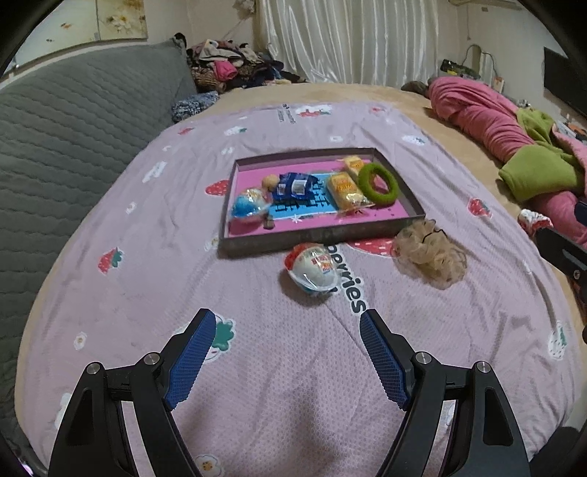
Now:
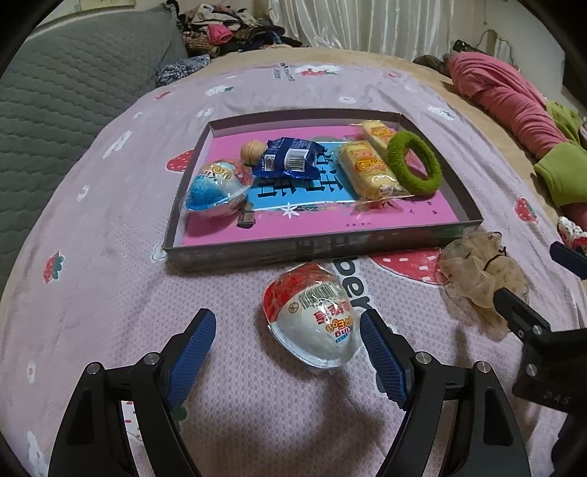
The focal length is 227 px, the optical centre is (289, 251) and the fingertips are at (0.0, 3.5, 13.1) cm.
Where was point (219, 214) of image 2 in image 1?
[253, 221]
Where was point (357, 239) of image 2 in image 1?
[338, 231]
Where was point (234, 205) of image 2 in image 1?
[261, 215]
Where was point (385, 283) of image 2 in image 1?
[355, 256]
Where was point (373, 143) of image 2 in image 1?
[350, 172]
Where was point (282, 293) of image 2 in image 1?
[295, 253]
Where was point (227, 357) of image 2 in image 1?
[261, 298]
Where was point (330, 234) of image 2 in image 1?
[320, 228]
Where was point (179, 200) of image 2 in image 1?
[225, 211]
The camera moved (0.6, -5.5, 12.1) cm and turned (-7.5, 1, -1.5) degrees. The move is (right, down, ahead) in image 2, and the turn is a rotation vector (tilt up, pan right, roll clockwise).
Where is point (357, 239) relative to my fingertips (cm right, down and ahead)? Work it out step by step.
Match in image 1: (338, 231)
Lens distortion: small
With the camera's turn undone = (338, 231) rotated by (7.5, -1, 1.5) degrees = (336, 202)
Parallax in y = 202 - 239 = -37 px
Pixels from centre = 202 - 251 = -49 px
Depth = (focal length * move down - pixels from centre * move ahead) / parallax = (227 * (-5.5) - (-49) * 12.1) / (-37) = (-1248.5 - (-592.9)) / (-37) = -655.6 / (-37) = 17.7 cm
Right of the camera ≈ 5.5 cm
Down from the camera ≈ -1.0 cm
From the fingertips = (right, down, depth) - fingertips = (5.5, -1.0, 17.7) - (0.0, 3.5, 13.1) = (5.5, -4.5, 4.6) cm
Is that point where the fingertips would close? no
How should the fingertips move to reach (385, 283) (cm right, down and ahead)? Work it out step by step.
Match in image 1: (355, 256)
Lens distortion: small
With the camera's turn undone = (355, 256) rotated by (7.5, -1, 1.5) degrees = (351, 228)
Parallax in y = 228 - 283 = -55 px
Pixels from centre = 228 - 251 = -23 px
Depth = (focal length * move down - pixels from centre * move ahead) / parallax = (227 * (-5.5) - (-23) * 12.1) / (-55) = (-1248.5 - (-278.3)) / (-55) = -970.2 / (-55) = 17.6 cm
Right of the camera ≈ 8.0 cm
Down from the camera ≈ 2.7 cm
From the fingertips = (right, down, depth) - fingertips = (8.0, 2.7, 17.6) - (0.0, 3.5, 13.1) = (8.0, -0.8, 4.5) cm
Is that point where the fingertips would close? no
